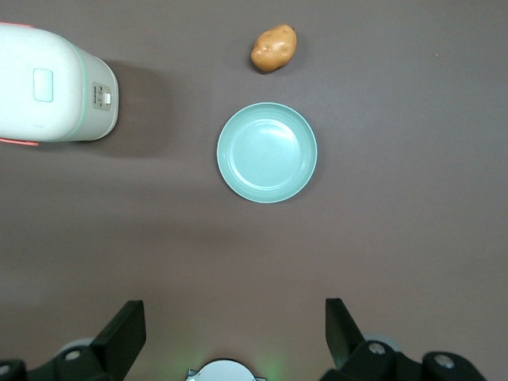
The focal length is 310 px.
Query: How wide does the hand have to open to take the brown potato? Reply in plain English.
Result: To grasp the brown potato, the gripper must open about 0.092 m.
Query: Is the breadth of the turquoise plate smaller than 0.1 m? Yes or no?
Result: No.
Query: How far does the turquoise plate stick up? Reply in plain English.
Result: The turquoise plate stands 0.019 m high.
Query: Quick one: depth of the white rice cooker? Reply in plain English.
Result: The distance from the camera to the white rice cooker is 0.436 m.
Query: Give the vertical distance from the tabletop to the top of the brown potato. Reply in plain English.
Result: Measured up from the tabletop, the highest point of the brown potato is at 0.051 m.
